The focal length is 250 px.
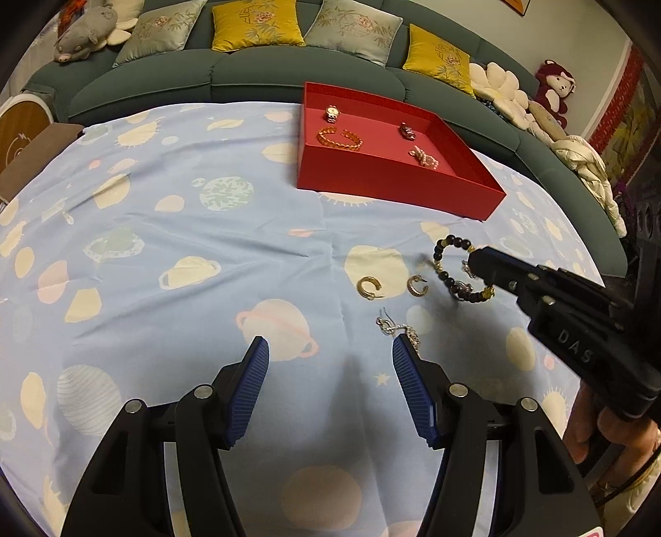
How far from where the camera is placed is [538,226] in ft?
1.12

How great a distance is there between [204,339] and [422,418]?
0.13 meters

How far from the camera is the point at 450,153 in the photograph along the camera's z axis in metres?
0.34

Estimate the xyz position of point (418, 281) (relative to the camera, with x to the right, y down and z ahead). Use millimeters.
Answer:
(71, 4, 202)

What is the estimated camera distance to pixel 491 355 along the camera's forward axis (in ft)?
0.59

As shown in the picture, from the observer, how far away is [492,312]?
0.670 feet

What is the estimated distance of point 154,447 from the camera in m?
0.05

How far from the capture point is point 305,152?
0.643 feet

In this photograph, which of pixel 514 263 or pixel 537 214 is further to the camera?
pixel 537 214

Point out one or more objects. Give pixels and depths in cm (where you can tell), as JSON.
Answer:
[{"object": "silver dangle earring", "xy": [398, 331]}, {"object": "blue planet-print cloth", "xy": [207, 231], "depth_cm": 18.4}]

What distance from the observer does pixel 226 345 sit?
0.14m

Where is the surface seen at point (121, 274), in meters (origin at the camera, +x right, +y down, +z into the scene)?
(-0.154, -0.002, 0.141)

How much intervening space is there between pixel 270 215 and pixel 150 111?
0.33 metres

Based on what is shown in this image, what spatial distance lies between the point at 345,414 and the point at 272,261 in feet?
0.38

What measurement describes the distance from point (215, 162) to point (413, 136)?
1.015 ft

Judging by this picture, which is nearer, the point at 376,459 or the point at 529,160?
the point at 376,459

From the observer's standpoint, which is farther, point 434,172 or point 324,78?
point 324,78

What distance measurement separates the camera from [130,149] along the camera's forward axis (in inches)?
8.71
